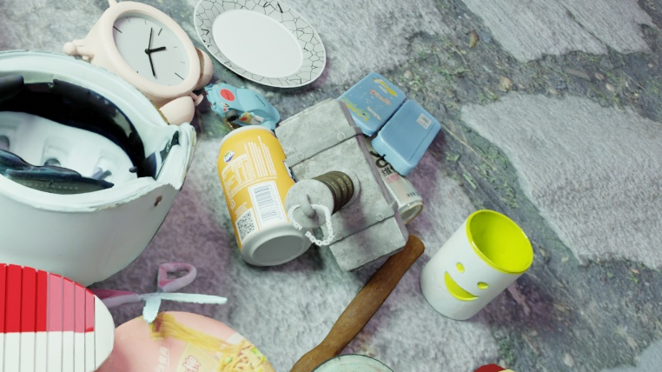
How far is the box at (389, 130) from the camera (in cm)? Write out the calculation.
Edge pixels: (351, 86), (422, 157)
Real size parallel to the image plane ≈ 12.7 cm
Apparent size = √((422 - 351)² + (157 - 86)²) = 100 px
Focal length ≈ 800 px
Distance from the camera = focal length × real size / apparent size = 800 × 12.7 / 100 = 101.6 cm
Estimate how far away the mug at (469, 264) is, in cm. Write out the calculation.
Edge pixels: (432, 308), (517, 224)
Real size parallel to the image plane ≈ 13.3 cm
Apparent size = √((517 - 432)² + (308 - 224)²) = 120 px
Distance from the camera = focal length × real size / apparent size = 800 × 13.3 / 120 = 88.7 cm
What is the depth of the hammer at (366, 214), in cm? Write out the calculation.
Edge pixels: (303, 110), (378, 259)
Real size parallel to the image plane ≈ 15.6 cm
Apparent size = √((378 - 303)² + (259 - 110)²) = 167 px
Distance from the camera = focal length × real size / apparent size = 800 × 15.6 / 167 = 74.7 cm
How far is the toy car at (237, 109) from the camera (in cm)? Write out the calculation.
Edge pixels: (205, 98), (280, 116)
Real size parallel to the image plane ≈ 9.0 cm
Apparent size = √((280 - 205)² + (116 - 98)²) = 77 px
Distance from the camera = focal length × real size / apparent size = 800 × 9.0 / 77 = 93.5 cm
